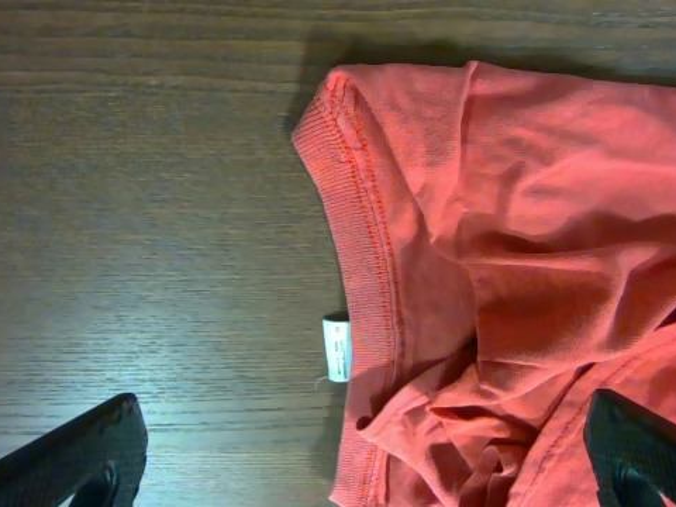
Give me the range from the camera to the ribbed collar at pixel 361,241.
19 cm
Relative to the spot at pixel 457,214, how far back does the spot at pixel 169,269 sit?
3 cm
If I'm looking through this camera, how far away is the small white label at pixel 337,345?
21 cm
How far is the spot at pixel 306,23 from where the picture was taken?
16 cm
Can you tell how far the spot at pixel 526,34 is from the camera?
15 cm
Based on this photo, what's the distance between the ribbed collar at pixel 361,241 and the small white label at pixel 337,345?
5 cm
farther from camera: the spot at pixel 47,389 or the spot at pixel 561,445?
The spot at pixel 47,389
